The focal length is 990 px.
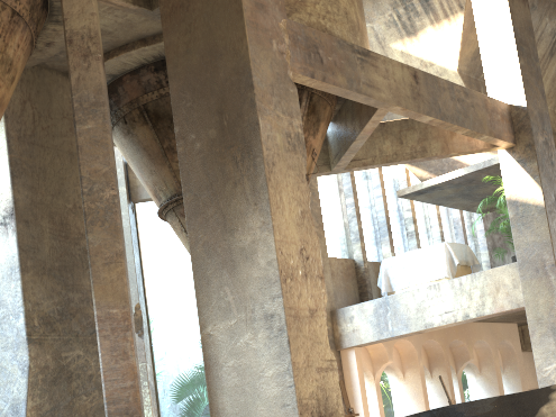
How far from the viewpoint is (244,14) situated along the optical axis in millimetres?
9321

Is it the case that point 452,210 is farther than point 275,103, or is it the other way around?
point 452,210

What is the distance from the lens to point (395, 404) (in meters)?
55.1

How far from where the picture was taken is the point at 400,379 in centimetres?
1880

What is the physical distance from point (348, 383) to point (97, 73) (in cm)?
914

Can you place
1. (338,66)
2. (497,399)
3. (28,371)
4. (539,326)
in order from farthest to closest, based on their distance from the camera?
1. (539,326)
2. (338,66)
3. (28,371)
4. (497,399)

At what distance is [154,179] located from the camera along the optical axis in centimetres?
1261

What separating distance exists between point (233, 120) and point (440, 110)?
4.95 metres

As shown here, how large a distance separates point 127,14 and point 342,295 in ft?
27.7

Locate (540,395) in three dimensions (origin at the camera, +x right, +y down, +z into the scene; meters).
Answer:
(0.57, 0.40, 2.09)

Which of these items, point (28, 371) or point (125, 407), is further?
point (28, 371)

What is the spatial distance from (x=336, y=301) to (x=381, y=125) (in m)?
4.06

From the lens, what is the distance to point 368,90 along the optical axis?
12234 millimetres

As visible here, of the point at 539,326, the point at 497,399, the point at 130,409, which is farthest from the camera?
the point at 539,326

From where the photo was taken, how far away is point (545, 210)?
14.5m

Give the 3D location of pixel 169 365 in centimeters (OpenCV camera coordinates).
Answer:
(-635, 916, 5721)

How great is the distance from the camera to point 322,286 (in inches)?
358

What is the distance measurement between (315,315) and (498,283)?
7147 mm

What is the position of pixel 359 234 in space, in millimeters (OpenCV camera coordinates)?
(1550, 493, 18632)

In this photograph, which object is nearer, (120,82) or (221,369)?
(221,369)

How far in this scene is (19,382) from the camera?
1077cm

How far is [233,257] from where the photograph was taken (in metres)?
9.10

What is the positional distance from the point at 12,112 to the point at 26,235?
143 cm
